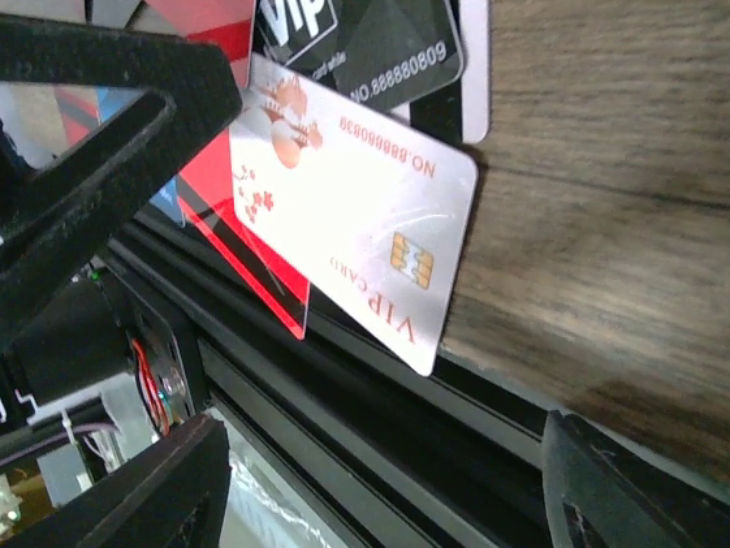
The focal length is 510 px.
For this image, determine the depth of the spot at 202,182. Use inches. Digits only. 7.0
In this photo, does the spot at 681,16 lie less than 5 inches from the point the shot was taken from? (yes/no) yes
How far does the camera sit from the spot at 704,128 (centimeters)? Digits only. 5.9
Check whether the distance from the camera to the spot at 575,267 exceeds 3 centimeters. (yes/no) yes
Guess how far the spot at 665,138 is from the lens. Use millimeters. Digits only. 63
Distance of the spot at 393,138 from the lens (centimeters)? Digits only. 9.8
